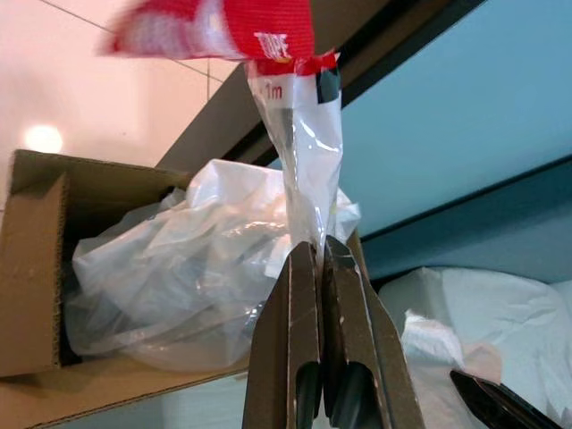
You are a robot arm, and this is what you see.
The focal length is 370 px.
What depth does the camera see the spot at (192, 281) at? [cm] Looks like 38.9 cm.
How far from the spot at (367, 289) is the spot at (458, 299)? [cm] About 84.5 cm.
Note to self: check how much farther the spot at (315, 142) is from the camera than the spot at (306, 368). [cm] 3.7 cm farther.
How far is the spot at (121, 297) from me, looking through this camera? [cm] I'd say 38.7 cm.
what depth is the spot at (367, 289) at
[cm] Close to 8.3 cm.
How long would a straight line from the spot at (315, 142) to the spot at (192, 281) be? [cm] Best guess: 32.1 cm.
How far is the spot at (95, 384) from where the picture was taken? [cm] The camera is 34.9 cm from the spot at (95, 384).
